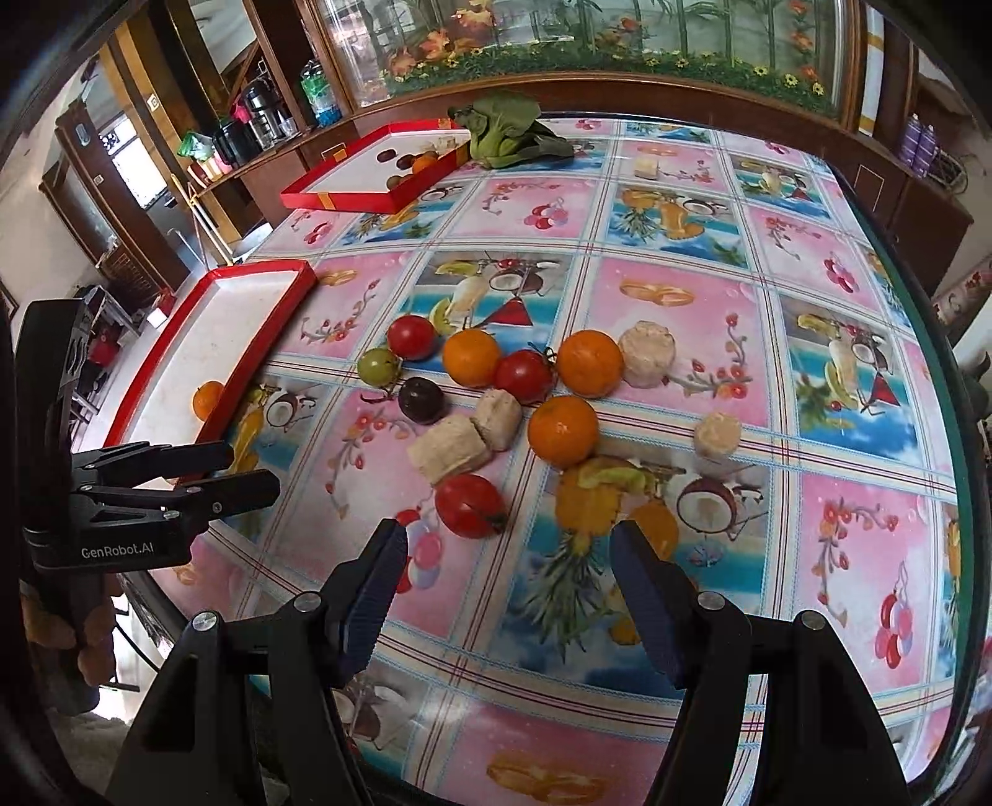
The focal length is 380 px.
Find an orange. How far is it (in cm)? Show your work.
Position in the image: (563, 429)
Opposite edges: (545, 461), (583, 400)
Apparent size = sqrt((583 - 545)**2 + (461 - 400)**2) = 72 px
Actual size ~ 3.4 cm
Depth = focal length * actual size / apparent size = 380 * 3.4 / 72 = 17.9 cm
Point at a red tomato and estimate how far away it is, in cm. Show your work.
Position in the image: (470, 504)
Opposite edges: (461, 473), (478, 538)
Apparent size = sqrt((478 - 461)**2 + (538 - 473)**2) = 67 px
Actual size ~ 3.1 cm
Depth = focal length * actual size / apparent size = 380 * 3.1 / 67 = 17.6 cm
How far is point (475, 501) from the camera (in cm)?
16.7
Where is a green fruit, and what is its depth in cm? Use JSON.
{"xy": [377, 365], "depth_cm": 22.8}
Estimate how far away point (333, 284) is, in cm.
32.2
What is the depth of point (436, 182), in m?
0.39
